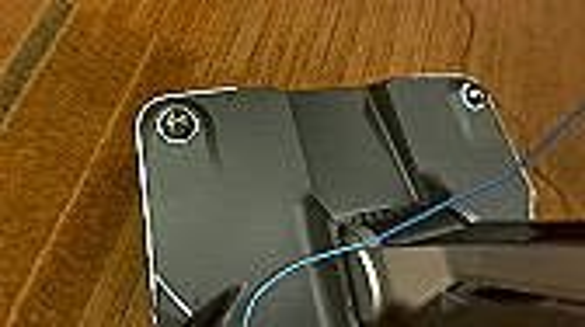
The estimated depth of the wide dark grey plate near (259, 196) from the camera is 43.2 cm.
Measured from the camera, the round silver screw near (179, 120) is 43.7 cm away.
The dark jointed bar near (468, 269) sits 24.7 cm from the camera.
The distance between the camera and the point at (304, 280) comes out to 40.7 cm.
The camera is separated from the point at (266, 203) by 42.9 cm.
Of the point at (175, 290) and the point at (85, 300), the more remote from the camera is the point at (85, 300).
